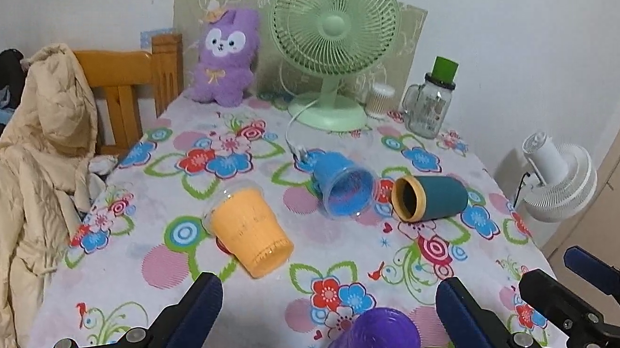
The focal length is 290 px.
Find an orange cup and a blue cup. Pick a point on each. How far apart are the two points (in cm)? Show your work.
Orange cup: pixel (241, 219), depth ≈ 27.0 cm
Blue cup: pixel (356, 189), depth ≈ 41.0 cm
Gap across the image ≈ 12.8 cm
Depth gap = 41.0 - 27.0 = 14.0 cm
Total distance = √(gap across the image² + depth gap²) = √(12.8² + 14.0²) = 19.0 cm
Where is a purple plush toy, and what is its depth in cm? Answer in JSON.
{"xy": [223, 75], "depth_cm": 53.8}
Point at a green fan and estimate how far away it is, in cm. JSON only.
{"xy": [335, 13], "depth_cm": 38.7}
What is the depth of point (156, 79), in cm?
57.0
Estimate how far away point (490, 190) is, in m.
0.517
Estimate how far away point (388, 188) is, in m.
0.456
